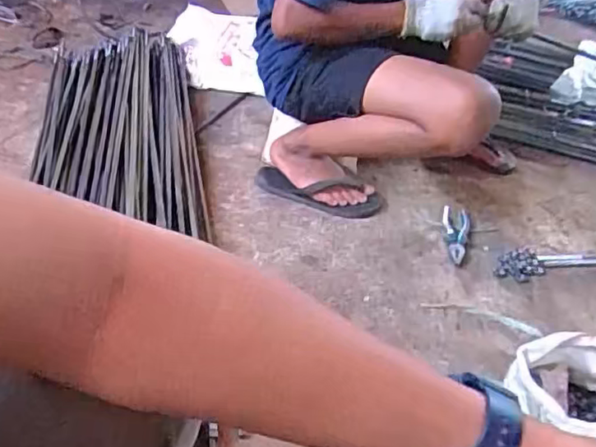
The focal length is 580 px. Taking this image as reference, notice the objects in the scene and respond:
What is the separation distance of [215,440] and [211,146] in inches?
30.56

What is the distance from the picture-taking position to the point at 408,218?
1231mm

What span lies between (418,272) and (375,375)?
85.1cm

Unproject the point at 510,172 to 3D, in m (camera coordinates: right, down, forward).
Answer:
(0.504, -0.125, 1.442)

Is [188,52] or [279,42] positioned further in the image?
[188,52]

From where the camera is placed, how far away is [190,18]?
175.9cm

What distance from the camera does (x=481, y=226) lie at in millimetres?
1250

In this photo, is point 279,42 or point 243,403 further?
point 279,42

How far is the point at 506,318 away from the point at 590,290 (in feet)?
0.710

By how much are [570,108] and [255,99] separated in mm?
862

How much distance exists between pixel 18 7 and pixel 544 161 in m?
1.690

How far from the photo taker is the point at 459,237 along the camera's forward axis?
3.916 ft

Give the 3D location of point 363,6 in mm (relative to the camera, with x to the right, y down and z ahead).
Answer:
(118, -397, 1051)

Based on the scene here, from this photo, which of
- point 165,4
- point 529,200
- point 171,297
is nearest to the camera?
point 171,297

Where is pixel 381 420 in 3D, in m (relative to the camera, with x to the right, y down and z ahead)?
(0.040, 0.096, 0.299)

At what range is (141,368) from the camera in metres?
0.268

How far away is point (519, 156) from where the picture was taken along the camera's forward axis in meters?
1.488

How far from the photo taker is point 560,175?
146.4 centimetres

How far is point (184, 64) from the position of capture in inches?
62.94

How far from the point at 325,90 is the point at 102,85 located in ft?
2.277

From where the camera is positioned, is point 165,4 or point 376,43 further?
point 165,4

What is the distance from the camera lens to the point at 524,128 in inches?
61.38

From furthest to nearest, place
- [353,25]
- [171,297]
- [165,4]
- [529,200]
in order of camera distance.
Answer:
[165,4]
[529,200]
[353,25]
[171,297]
